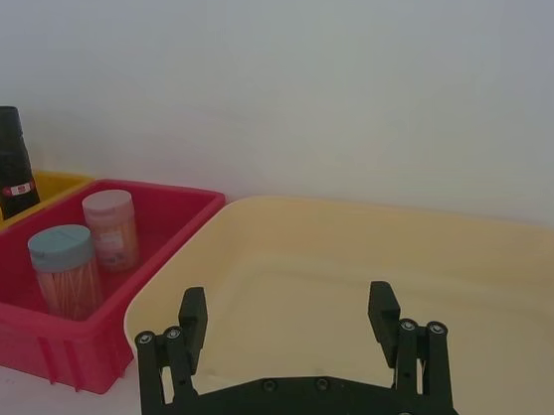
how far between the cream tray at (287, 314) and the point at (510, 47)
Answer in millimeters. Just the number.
304
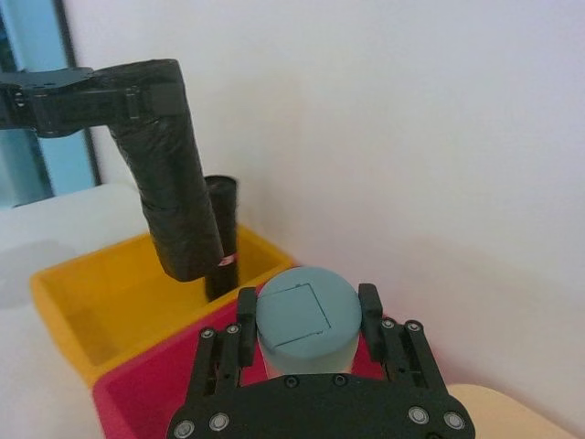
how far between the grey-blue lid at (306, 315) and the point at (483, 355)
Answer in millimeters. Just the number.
233
